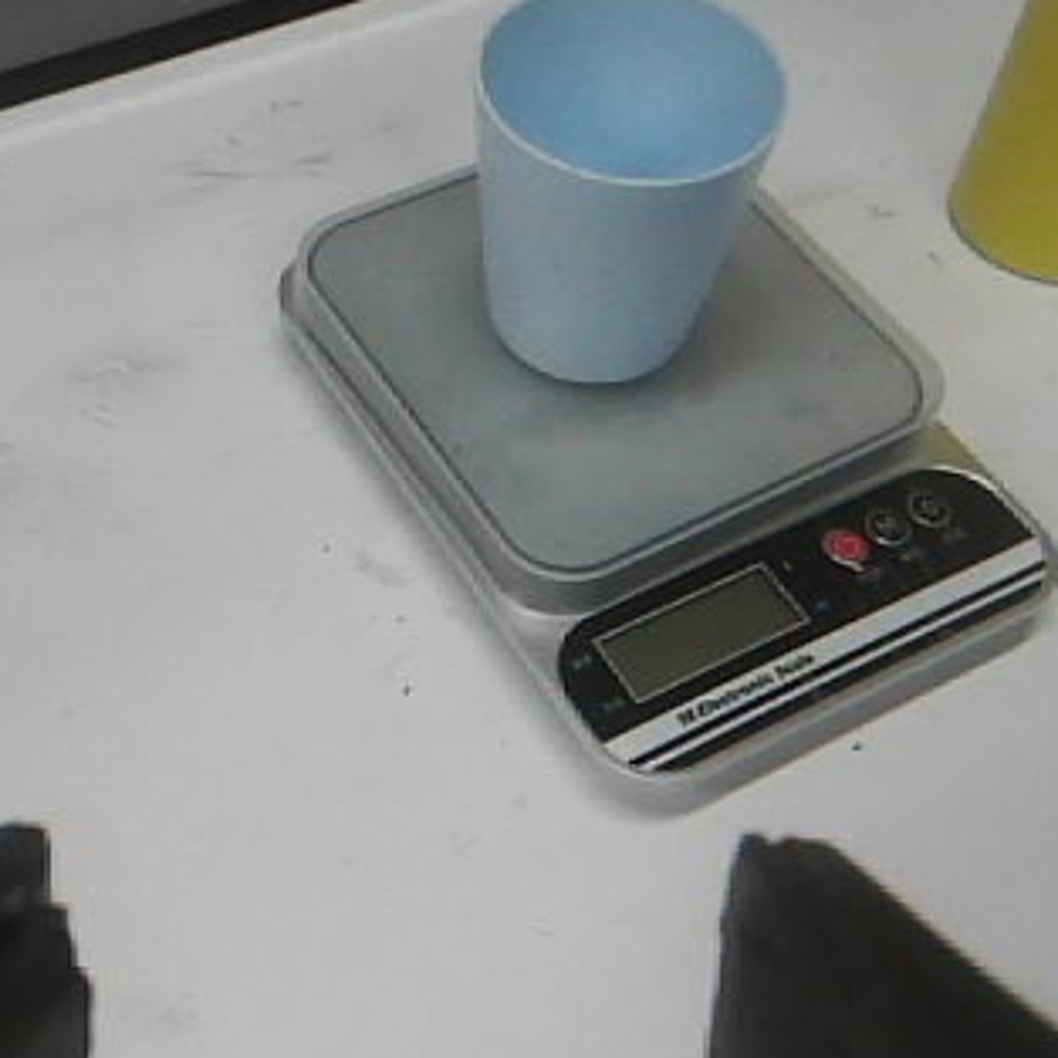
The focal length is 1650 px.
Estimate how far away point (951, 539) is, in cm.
44.6
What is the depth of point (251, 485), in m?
0.47
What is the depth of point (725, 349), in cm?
46.1
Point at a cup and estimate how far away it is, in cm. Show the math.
Position in the image: (633, 99)
Edge pixels: (481, 180), (755, 180)
Size in the image = 755 - 481 = 274 px
Actual size ≈ 6.6 cm
Distance = focal length * actual size / size in the image = 1650 * 6.6 / 274 = 39.7 cm
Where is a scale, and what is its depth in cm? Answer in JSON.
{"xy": [738, 549], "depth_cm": 43.8}
